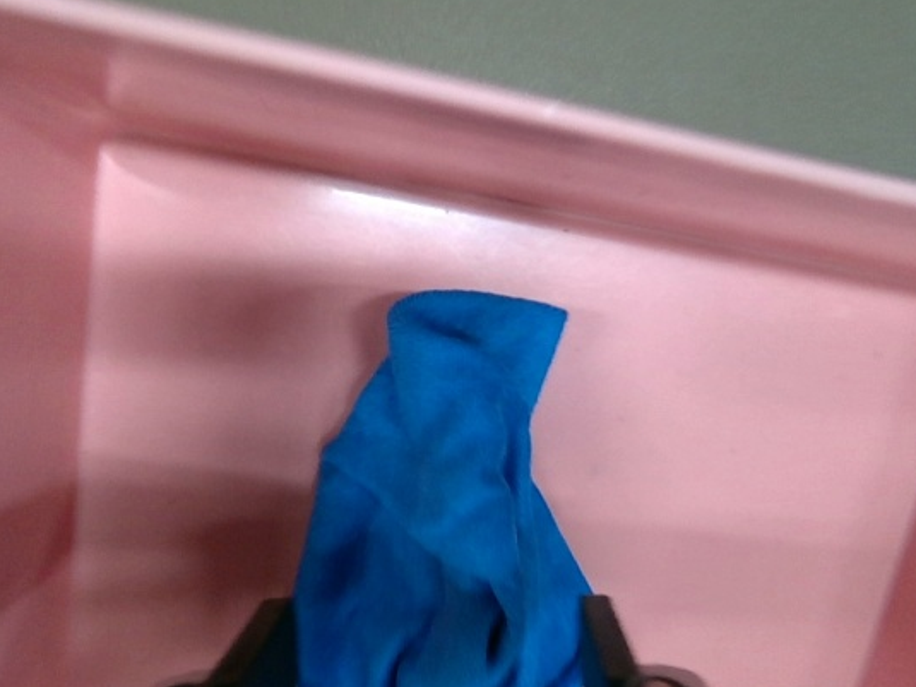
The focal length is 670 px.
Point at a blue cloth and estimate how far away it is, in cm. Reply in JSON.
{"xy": [439, 579], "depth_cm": 18.6}
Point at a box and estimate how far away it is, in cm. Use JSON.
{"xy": [185, 215], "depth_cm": 19.8}
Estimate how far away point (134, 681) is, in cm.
23.1
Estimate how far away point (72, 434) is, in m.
0.207
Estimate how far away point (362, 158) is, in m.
0.183
